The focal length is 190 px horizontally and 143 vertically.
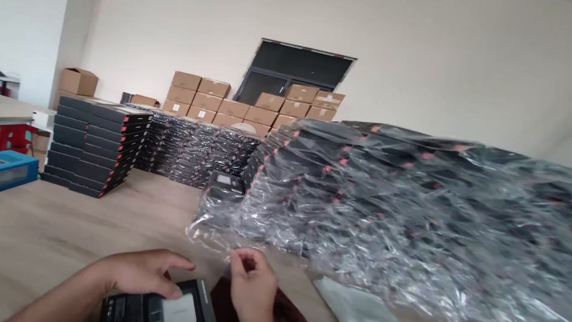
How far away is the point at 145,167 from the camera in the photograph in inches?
26.13

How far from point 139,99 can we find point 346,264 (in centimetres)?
288.2

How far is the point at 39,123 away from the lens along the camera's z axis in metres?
0.653

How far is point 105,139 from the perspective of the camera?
0.344 metres

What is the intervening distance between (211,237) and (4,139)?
7.271 feet

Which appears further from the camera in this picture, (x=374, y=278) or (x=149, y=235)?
(x=374, y=278)

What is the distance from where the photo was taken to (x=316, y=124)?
1.426ft

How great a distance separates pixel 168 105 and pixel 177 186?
79.46 inches

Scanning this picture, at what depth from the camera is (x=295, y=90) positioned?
2302 mm

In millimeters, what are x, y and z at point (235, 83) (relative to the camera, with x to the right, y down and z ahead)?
(-575, -1297, 2281)

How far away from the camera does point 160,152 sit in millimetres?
652

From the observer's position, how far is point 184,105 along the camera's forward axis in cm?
203.2

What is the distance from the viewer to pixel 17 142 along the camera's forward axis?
1.051 m

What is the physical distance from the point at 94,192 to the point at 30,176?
0.661 ft

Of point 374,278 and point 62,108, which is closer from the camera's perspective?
point 62,108

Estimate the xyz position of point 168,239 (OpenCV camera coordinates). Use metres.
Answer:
(-0.271, 0.261, 0.420)

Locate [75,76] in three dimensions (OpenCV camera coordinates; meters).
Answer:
(-2.580, -1.454, 1.519)

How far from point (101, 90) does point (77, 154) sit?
2943mm

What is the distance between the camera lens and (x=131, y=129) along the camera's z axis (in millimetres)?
384

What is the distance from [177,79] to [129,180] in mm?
2084
